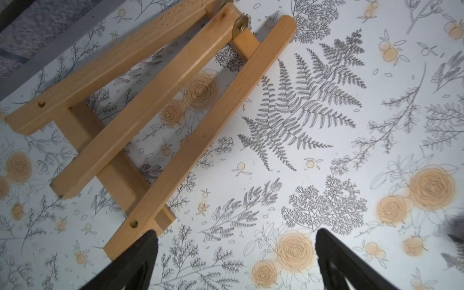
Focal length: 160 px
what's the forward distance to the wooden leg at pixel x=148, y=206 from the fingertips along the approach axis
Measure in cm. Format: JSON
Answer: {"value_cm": 5.2}
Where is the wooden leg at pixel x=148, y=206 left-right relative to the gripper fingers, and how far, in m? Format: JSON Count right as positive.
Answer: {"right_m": -0.082}
